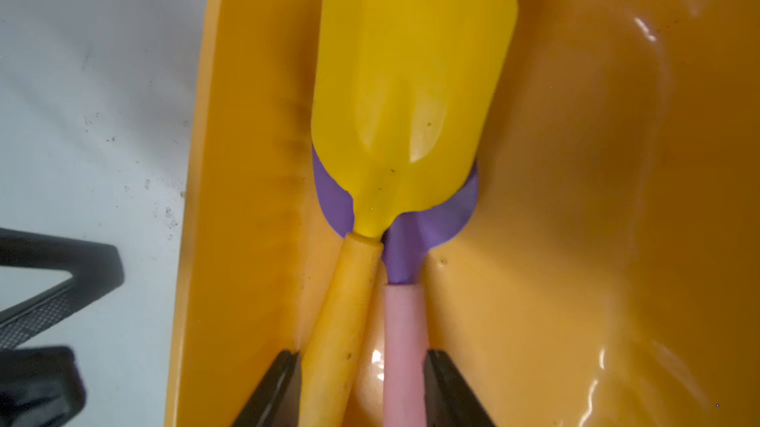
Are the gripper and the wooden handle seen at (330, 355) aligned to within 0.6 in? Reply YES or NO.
NO

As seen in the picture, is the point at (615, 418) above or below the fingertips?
In the picture, the point at (615, 418) is below the fingertips.

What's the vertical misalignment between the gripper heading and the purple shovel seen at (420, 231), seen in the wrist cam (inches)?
Just 0.3 in up.

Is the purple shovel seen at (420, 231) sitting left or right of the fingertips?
I'd say right.

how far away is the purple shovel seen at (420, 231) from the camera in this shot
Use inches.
5.4 in from the camera.

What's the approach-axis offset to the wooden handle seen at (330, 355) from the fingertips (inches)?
1.1 in along the approach axis.

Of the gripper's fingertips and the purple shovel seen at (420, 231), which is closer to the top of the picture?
The purple shovel seen at (420, 231) is closer to the top edge than the gripper's fingertips.

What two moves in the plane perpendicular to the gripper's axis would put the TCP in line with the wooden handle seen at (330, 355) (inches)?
You'd move 0.4 in left and 1.2 in down.

